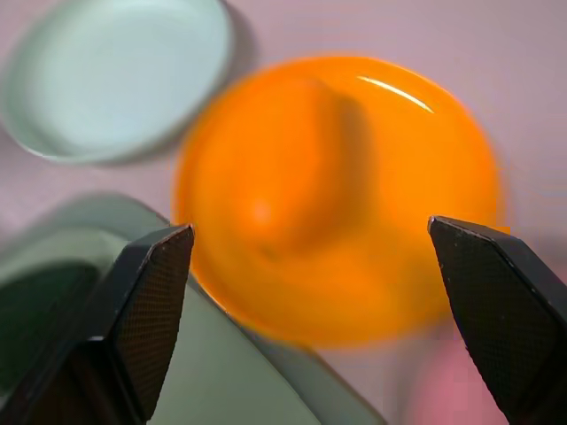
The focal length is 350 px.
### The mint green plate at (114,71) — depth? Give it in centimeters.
30.5 centimeters or so.

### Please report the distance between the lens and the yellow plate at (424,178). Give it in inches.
Its depth is about 8.9 inches.

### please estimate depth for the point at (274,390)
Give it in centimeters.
19.3 centimeters from the camera.

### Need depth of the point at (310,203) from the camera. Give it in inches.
Roughly 7.2 inches from the viewpoint.

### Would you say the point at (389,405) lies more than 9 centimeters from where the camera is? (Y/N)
Y

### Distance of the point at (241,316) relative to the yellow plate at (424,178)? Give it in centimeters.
About 14.3 centimeters apart.

